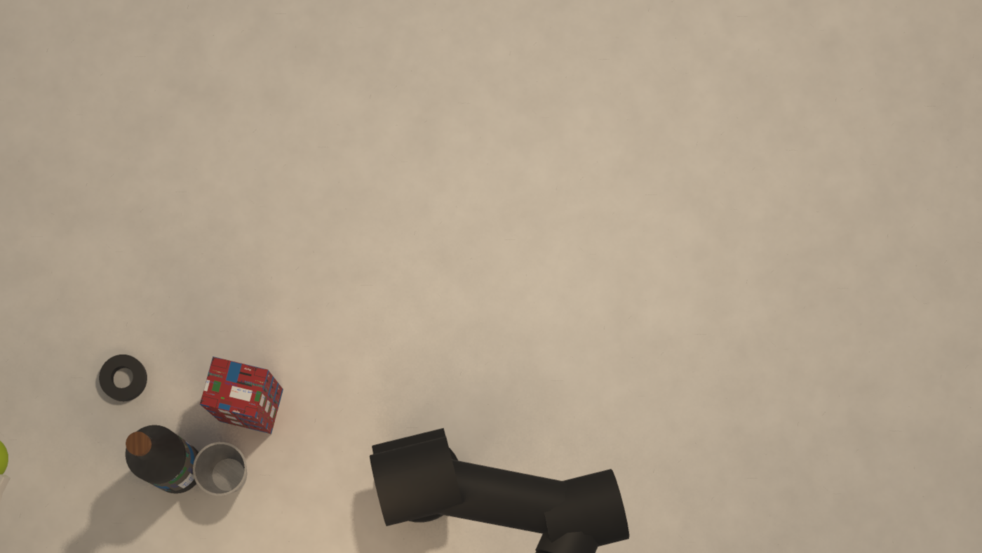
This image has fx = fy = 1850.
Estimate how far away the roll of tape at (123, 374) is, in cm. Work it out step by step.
Physical size ≈ 6.7 cm
Endpoints: (123, 354), (123, 401)
Size in pixels = 401 - 354 = 47 px
Distance from the camera = focal length · physical size / size in pixels = 1850 · 6.7 / 47 = 263.7 cm
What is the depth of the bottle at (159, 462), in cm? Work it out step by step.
Physical size ≈ 7.2 cm
Endpoints: (149, 482), (175, 434)
Size in pixels = √((175 - 149)² + (482 - 434)²) = 55 px
Distance from the camera = focal length · physical size / size in pixels = 1850 · 7.2 / 55 = 242.2 cm
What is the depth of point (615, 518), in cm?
235.2
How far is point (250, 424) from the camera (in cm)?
260.7
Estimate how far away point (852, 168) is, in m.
2.752
